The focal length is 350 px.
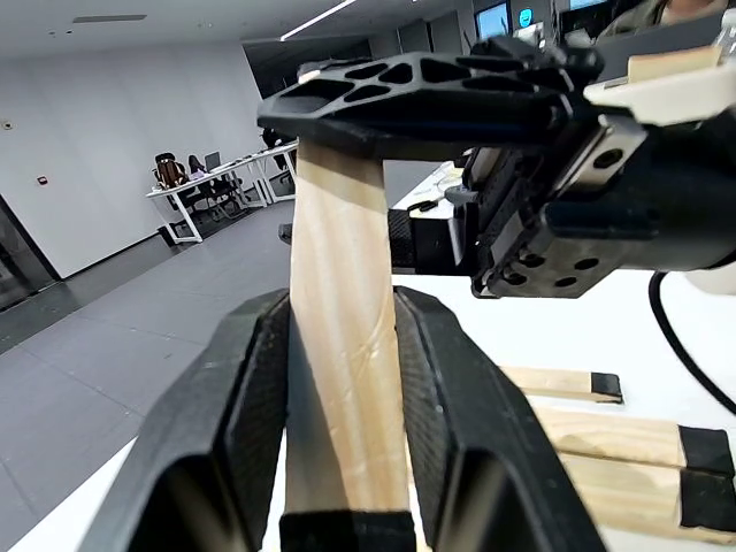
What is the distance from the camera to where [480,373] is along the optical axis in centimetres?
6.2

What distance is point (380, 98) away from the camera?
94mm

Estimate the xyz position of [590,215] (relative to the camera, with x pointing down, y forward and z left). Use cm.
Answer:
(-2.3, 11.0, -7.2)

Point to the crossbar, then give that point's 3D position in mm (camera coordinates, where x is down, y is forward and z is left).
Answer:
(339, 346), at (15, 88, 6)

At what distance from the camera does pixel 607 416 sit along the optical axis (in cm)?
26.4

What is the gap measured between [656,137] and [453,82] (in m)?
0.08

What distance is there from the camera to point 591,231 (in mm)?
108

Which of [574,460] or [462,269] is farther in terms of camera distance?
[574,460]

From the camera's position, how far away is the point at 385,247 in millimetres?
97

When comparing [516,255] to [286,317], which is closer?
[286,317]

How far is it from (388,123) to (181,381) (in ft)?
0.27

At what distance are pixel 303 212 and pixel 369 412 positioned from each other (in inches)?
2.29

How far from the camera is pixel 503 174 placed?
13.9 centimetres

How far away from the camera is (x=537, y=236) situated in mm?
112

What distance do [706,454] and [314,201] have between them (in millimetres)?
302

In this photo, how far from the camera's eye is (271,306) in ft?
0.27

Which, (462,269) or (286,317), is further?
(462,269)

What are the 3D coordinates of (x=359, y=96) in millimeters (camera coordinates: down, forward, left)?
(-55, 100, 1)
